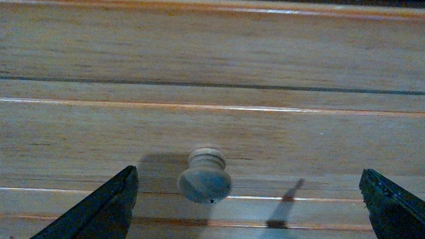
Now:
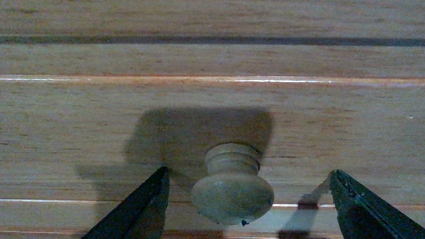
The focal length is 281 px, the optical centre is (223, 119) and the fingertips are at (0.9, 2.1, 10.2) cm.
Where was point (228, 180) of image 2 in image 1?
[201, 171]
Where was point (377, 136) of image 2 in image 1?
[304, 145]
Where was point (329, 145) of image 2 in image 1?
[273, 151]
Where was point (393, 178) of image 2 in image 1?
[321, 176]
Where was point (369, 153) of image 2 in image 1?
[301, 157]
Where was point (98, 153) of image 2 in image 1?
[113, 153]
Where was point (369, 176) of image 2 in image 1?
[303, 173]
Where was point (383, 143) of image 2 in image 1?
[309, 150]
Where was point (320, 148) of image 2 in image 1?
[267, 153]
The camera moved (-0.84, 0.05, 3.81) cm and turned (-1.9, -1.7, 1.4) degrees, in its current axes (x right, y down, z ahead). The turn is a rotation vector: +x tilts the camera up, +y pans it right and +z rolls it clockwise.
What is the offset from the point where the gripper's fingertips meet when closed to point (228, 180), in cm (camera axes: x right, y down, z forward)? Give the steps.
Same point in image 1: (201, 171)
Lens distortion: small
Without the rotation = (201, 171) rotated by (1.9, 1.7, -1.4) degrees = (211, 162)
Shift in y = 162 - 180 = -18 px
Pixels from centre = 162 - 119 = 43 px
Depth = (focal length * move down - pixels from centre * move ahead) / shift = (281 * 0.05 - 43 * 3.81) / (-18) = (14.05 - 163.83) / (-18) = -149.78 / (-18) = 8.3 cm
Right of the camera = (x - centre x) * depth / focal length = (228 - 223) * 8.3 / 281 = 0.1 cm
Down from the camera = (y - centre y) * depth / focal length = (180 - 119) * 8.3 / 281 = 1.8 cm
From the fingertips = (right, down, depth) - fingertips = (0.1, 1.8, 8.3) - (0.9, 2.1, 10.2) = (-0.8, -0.3, -1.9) cm
If I closed now, would that point be between the fingertips? maybe
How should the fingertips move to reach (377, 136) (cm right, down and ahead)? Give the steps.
Same point in image 1: (304, 145)
Lens distortion: small
Without the rotation = (304, 145) rotated by (1.9, 1.7, -1.4) degrees = (313, 134)
Shift in x = 313 - 377 = -64 px
Pixels from centre = 313 - 223 = 90 px
Depth = (focal length * move right - pixels from centre * move ahead) / shift = (281 * (-0.84) - 90 * 3.81) / (-64) = (-236.04 - 342.9) / (-64) = -578.94 / (-64) = 9.0 cm
Right of the camera = (x - centre x) * depth / focal length = (377 - 223) * 9.0 / 281 = 4.9 cm
Down from the camera = (y - centre y) * depth / focal length = (136 - 119) * 9.0 / 281 = 0.5 cm
From the fingertips = (right, down, depth) - fingertips = (4.9, 0.5, 9.0) - (0.9, 2.1, 10.2) = (4.0, -1.6, -1.2) cm
If I closed now, would that point be between the fingertips? no
